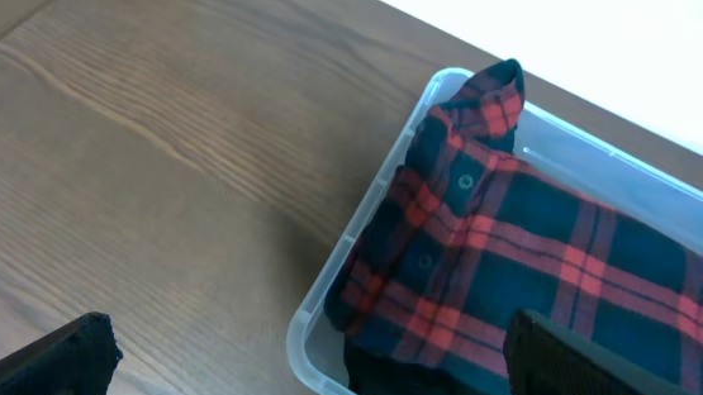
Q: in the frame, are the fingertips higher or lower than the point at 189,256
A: lower
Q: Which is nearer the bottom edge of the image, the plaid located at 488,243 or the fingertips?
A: the fingertips
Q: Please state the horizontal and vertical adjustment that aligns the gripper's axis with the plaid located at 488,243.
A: right 134 mm and down 93 mm
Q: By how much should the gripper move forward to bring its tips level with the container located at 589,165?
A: 243 mm
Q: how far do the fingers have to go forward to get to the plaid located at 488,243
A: 175 mm
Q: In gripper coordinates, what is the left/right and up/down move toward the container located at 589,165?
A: right 241 mm and down 61 mm
